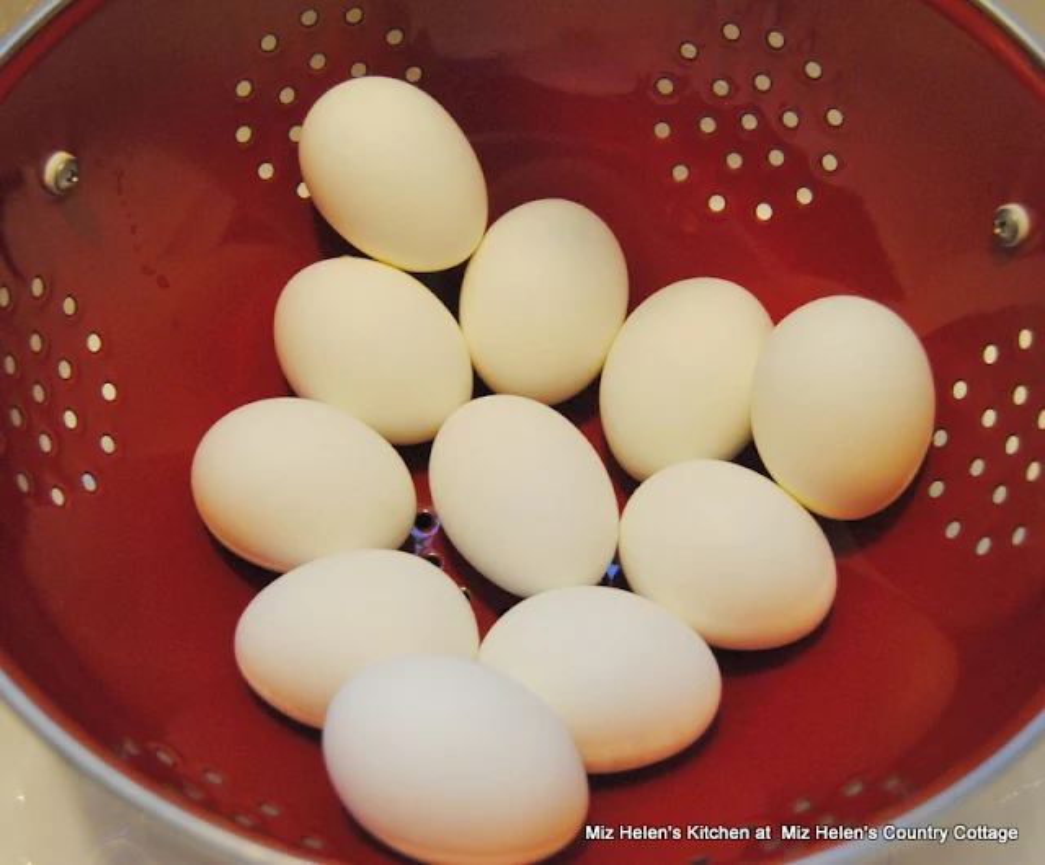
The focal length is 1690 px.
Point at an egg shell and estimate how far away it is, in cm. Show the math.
Location: (346, 625)
Opposite edges: (237, 661), (461, 591)
Span in pixels = √((461 − 237)² + (661 − 591)²) = 235 px
Physical span ≈ 5.6 cm
Distance from the camera = focal length × physical span ÷ span in pixels = 1690 × 5.6 ÷ 235 = 40.3 cm
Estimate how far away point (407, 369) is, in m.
0.449
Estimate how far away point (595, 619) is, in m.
0.405
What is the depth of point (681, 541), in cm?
42.0
